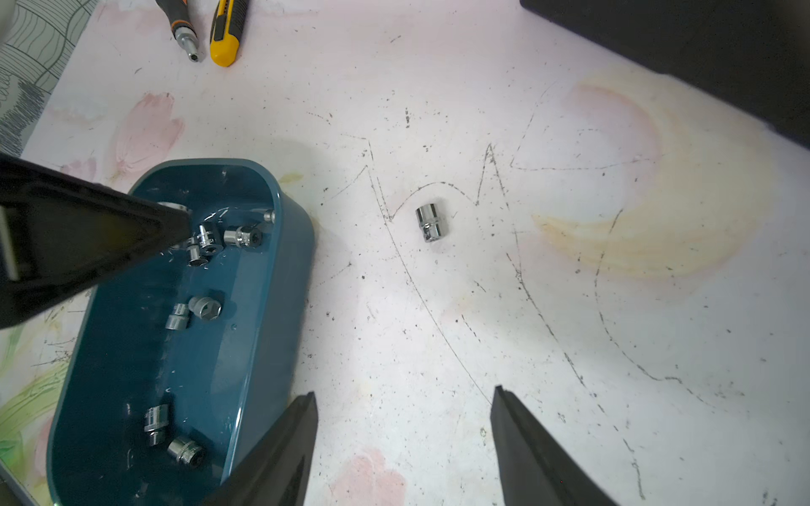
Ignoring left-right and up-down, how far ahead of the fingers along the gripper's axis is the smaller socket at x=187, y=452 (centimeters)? 7.4
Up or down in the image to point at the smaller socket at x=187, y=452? down
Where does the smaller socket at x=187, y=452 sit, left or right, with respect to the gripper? left
